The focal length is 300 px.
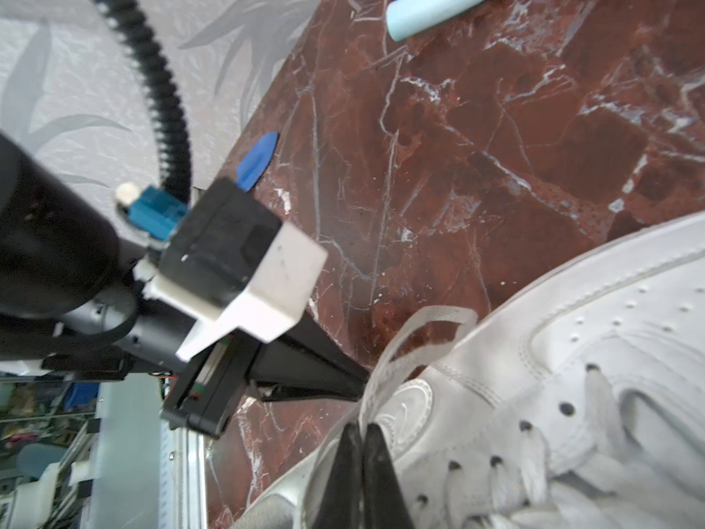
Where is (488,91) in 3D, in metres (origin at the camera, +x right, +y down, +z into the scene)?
(0.094, -0.112, 0.204)

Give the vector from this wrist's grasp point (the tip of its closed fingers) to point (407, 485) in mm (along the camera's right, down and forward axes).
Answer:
(19, 25, 15)

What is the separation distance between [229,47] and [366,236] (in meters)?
0.422

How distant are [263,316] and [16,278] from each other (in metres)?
0.097

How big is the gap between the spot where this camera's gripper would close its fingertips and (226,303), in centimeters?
5.8

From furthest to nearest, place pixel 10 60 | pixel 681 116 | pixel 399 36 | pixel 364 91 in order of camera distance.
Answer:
pixel 10 60 > pixel 364 91 > pixel 399 36 > pixel 681 116

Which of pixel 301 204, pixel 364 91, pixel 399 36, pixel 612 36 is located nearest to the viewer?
pixel 612 36

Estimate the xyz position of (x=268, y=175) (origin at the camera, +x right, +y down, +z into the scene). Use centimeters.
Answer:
(-11.3, -11.2, 40.6)

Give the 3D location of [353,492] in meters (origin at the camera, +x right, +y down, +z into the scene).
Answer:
(0.000, 0.048, 0.066)

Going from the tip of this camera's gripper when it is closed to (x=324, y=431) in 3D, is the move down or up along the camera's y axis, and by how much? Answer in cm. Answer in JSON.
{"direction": "down", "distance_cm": 7.4}

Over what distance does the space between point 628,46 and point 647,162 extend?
0.210ft

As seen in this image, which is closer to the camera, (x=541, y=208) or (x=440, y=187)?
(x=541, y=208)

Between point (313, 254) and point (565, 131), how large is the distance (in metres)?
0.160

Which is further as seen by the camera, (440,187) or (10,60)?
(10,60)

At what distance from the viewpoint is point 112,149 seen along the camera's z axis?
1.739ft

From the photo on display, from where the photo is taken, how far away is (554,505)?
0.084m

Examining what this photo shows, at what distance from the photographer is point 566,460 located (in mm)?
90

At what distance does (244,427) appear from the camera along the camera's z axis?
0.315 metres

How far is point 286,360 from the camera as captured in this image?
0.522ft

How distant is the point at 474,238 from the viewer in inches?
7.40

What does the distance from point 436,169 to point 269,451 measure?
0.900 ft

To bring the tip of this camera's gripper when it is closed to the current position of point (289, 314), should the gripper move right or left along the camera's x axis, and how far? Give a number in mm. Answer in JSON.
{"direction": "left", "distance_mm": 21}

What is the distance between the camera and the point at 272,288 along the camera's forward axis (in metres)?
0.096

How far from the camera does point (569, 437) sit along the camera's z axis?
93mm

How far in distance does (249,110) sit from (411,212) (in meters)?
0.457

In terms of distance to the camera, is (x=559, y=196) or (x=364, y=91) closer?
(x=559, y=196)

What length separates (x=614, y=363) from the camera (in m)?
0.096
